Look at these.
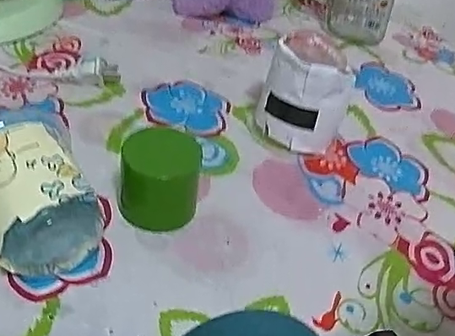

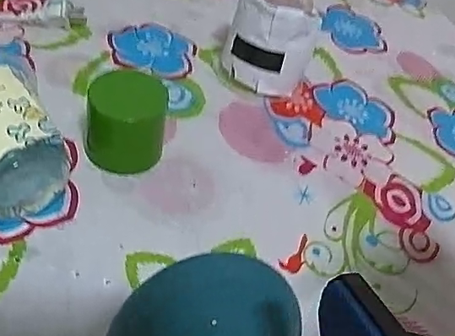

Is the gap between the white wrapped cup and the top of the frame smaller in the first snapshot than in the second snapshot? No
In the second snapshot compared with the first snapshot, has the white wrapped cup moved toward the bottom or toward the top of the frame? Toward the top
